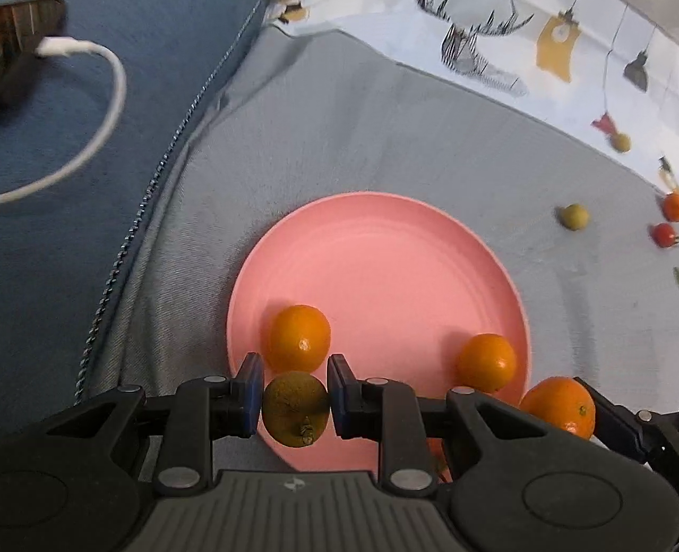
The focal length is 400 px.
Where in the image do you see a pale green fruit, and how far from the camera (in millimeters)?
(574, 216), 339 millimeters

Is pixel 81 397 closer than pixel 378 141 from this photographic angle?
Yes

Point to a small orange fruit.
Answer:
(675,205)

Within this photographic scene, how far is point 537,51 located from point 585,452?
0.591 meters

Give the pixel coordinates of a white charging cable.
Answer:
[96, 135]

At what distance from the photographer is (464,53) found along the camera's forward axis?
42.8 cm

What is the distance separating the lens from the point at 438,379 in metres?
0.246

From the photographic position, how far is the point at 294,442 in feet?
0.427

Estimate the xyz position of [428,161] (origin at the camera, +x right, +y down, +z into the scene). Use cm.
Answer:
(8.1, -10.1, 33.9)

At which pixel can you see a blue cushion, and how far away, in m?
[16, 241], 0.115 m

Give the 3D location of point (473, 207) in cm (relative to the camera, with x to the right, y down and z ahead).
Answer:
(11.8, -5.9, 32.8)

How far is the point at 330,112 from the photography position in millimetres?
329

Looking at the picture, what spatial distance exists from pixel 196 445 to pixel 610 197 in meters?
0.489

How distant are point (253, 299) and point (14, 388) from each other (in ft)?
0.472

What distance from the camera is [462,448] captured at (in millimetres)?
80

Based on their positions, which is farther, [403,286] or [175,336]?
[403,286]

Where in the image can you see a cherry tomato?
[665,235]

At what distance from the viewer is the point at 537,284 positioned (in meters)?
0.307

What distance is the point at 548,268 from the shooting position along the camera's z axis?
0.317 metres

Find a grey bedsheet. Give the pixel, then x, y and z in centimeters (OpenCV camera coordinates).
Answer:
(361, 125), at (2.2, -13.4, 33.6)

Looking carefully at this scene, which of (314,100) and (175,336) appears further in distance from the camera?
(314,100)

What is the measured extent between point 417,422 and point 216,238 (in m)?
0.192

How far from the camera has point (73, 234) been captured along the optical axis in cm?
14.9
